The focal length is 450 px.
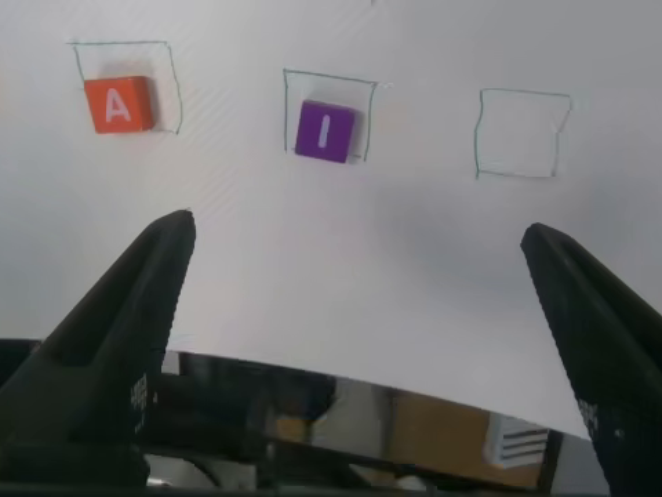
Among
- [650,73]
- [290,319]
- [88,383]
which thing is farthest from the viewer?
[290,319]

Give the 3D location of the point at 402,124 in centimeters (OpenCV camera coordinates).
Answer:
(4.1, -7.1, 26.1)

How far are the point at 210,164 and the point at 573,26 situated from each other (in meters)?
0.22

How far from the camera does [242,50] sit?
250mm

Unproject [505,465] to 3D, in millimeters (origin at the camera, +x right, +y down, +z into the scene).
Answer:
(142, 177, 362)

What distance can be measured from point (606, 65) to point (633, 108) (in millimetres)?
30

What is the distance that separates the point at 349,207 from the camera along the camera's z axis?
28.1 centimetres

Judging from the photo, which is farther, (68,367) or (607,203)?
(607,203)

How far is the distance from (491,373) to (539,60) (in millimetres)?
206

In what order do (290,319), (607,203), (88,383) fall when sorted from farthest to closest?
(290,319), (607,203), (88,383)

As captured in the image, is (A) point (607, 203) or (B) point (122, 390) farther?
(A) point (607, 203)

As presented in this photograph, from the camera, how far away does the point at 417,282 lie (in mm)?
298

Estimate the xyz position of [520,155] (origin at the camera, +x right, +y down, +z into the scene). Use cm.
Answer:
(11.1, -5.4, 26.3)

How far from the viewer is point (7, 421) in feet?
0.21

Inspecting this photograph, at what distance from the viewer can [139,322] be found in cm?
8.8

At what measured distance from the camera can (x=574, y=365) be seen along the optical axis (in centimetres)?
10.3

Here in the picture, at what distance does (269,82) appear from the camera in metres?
0.26

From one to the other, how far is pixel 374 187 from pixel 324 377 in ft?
0.52

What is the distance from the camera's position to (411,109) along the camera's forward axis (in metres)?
0.26

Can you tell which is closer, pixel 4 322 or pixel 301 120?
pixel 301 120

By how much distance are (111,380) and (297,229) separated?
217 mm

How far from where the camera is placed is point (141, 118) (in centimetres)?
25.4

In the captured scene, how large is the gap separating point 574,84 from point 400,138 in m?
0.10
